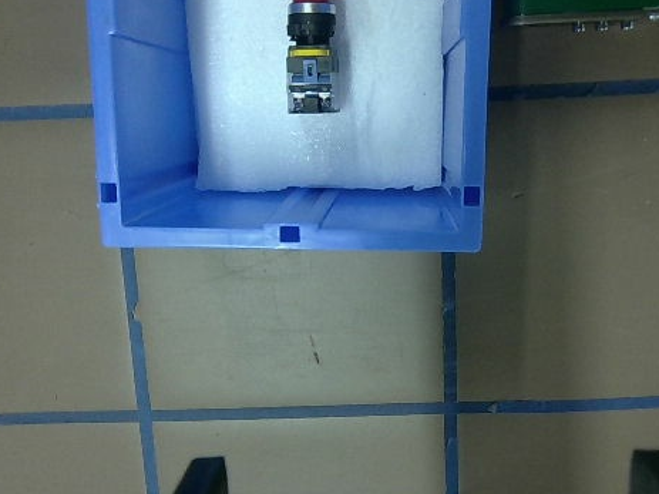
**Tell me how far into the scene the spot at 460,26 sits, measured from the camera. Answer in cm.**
33.1

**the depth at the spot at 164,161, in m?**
0.413

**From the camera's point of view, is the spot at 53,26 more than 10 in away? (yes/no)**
yes

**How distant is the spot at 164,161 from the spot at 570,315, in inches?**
12.1

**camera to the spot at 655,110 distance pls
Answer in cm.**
44.7

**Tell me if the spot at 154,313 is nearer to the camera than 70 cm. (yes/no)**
yes

